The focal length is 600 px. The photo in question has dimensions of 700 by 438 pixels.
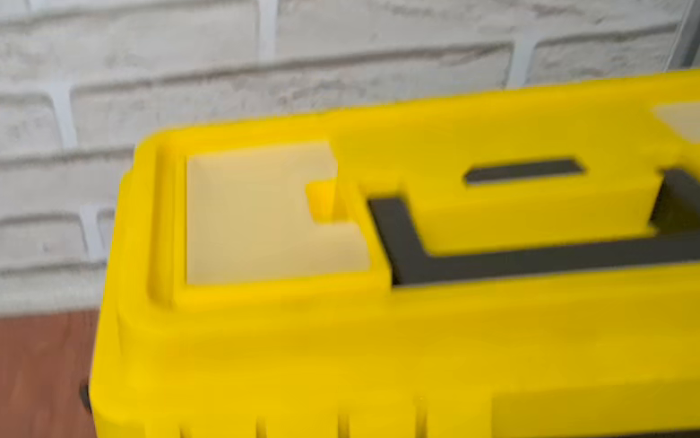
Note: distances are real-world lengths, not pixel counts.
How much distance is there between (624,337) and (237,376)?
0.420ft

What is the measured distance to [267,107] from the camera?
1.456ft

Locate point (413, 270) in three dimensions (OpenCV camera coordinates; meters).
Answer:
(0.020, 0.018, 0.224)

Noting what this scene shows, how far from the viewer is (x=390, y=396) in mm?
206

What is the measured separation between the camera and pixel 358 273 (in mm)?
215

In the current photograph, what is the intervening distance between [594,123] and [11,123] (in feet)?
1.191

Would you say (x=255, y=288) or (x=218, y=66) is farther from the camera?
(x=218, y=66)

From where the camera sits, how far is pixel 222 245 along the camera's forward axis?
23.4cm

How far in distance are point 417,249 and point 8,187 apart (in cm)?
34.6

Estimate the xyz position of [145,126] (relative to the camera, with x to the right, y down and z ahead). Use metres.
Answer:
(-0.149, -0.064, 0.430)

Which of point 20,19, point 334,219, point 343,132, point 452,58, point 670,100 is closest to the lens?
point 334,219

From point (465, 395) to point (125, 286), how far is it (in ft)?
0.399

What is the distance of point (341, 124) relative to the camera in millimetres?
307

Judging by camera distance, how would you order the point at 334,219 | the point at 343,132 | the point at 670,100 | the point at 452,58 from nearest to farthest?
the point at 334,219 < the point at 343,132 < the point at 670,100 < the point at 452,58

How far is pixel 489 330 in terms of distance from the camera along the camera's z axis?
0.213m

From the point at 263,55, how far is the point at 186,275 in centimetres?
24.3

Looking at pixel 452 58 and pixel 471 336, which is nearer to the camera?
pixel 471 336

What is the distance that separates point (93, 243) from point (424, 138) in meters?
0.295

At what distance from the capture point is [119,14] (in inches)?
15.47

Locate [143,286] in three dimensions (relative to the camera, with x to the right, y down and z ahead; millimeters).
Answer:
(-73, 22, 204)

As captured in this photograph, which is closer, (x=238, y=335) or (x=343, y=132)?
(x=238, y=335)

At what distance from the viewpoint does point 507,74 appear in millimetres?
474

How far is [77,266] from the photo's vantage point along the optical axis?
474 mm
